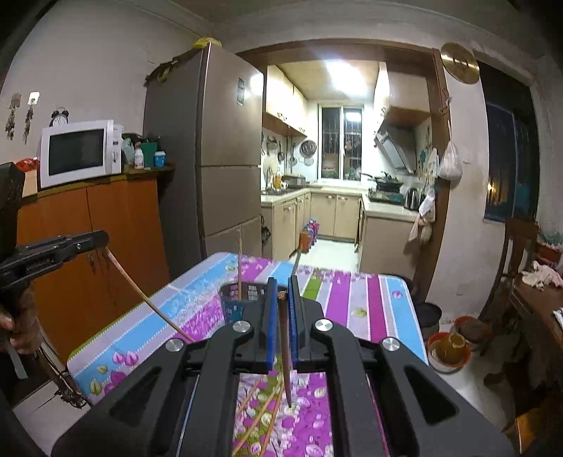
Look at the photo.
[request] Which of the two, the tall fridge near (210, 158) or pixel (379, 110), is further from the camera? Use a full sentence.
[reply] Looking at the tall fridge near (210, 158) and pixel (379, 110), the one further back is pixel (379, 110).
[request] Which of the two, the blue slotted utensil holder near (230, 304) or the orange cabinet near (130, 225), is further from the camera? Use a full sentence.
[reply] Looking at the blue slotted utensil holder near (230, 304) and the orange cabinet near (130, 225), the one further back is the orange cabinet.
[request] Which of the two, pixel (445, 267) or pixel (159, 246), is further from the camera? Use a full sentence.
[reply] Looking at pixel (445, 267) and pixel (159, 246), the one further back is pixel (445, 267).
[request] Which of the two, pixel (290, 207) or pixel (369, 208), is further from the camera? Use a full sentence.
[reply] Looking at pixel (290, 207) and pixel (369, 208), the one further back is pixel (290, 207).
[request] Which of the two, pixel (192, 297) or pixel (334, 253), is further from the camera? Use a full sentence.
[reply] Looking at pixel (192, 297) and pixel (334, 253), the one further back is pixel (334, 253).
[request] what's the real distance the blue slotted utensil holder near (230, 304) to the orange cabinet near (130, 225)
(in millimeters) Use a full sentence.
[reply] Measured in 3D, the distance from the blue slotted utensil holder near (230, 304) to the orange cabinet near (130, 225) is 808 mm.
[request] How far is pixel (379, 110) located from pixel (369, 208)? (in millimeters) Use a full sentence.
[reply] Pixel (369, 208) lies at a distance from pixel (379, 110) of about 1137 mm.
